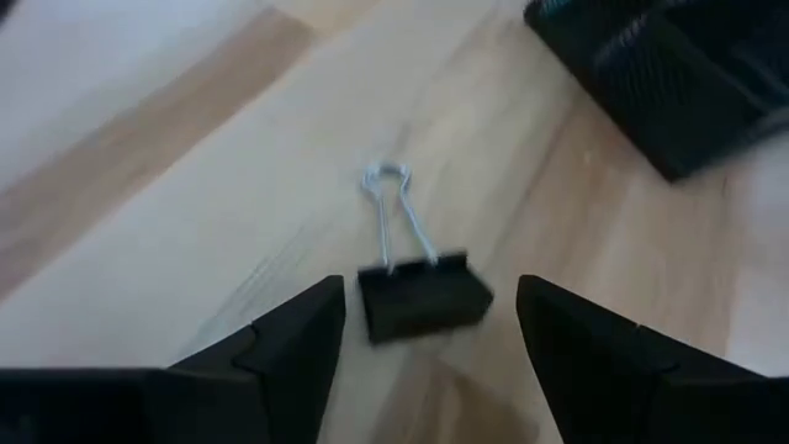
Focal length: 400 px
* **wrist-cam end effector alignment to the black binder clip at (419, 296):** Left: 0.4 centimetres, down: 0.1 centimetres.
